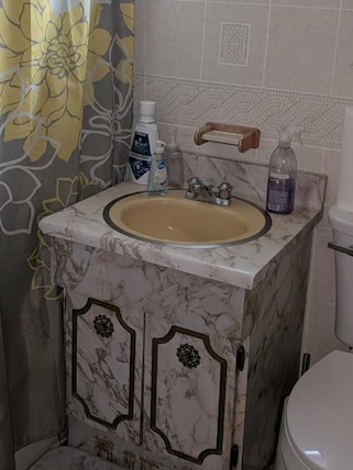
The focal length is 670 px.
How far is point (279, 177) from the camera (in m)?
1.896
